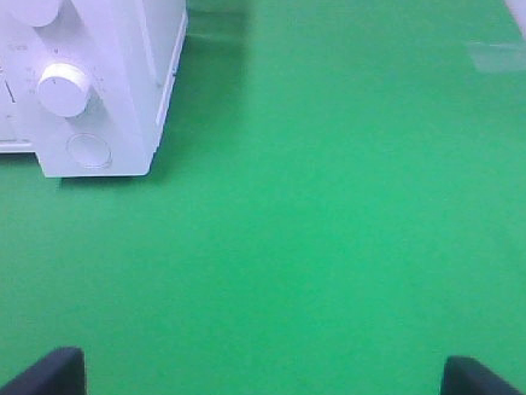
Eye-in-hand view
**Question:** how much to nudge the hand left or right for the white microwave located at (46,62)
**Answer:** left: 6.0 inches

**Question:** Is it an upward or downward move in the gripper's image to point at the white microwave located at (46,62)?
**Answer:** up

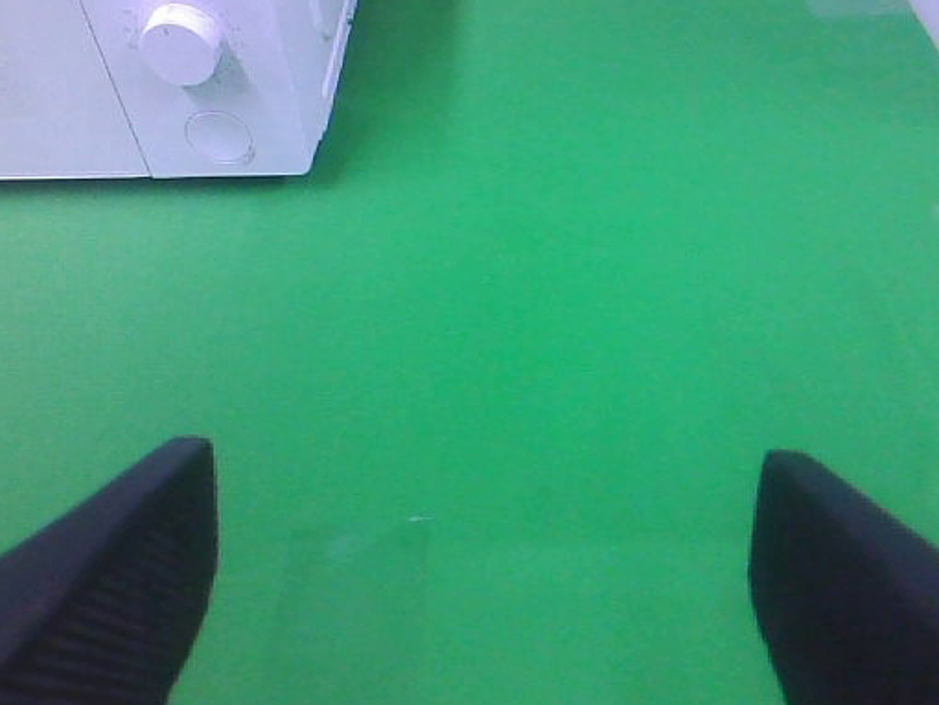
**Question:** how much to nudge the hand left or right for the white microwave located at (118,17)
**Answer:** left: 6.8 inches

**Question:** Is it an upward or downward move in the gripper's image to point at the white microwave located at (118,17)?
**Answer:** up

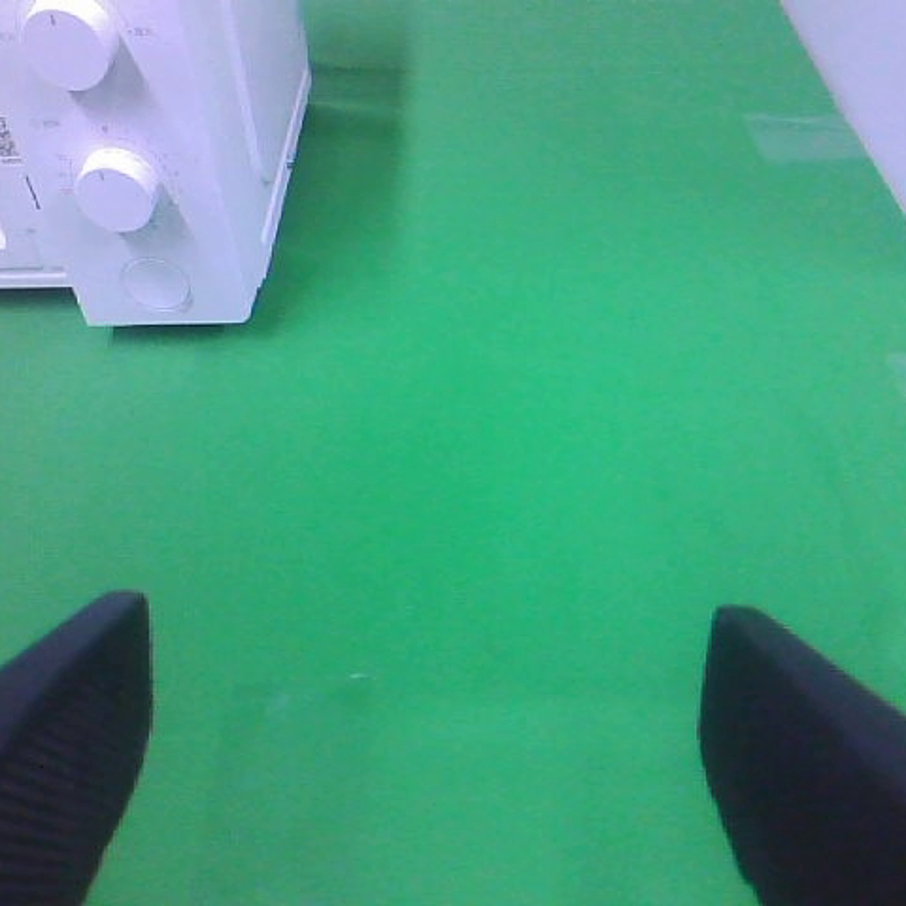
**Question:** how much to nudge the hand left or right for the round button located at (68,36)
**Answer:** left: 5.7 inches

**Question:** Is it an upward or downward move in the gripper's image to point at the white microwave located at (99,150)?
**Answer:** up

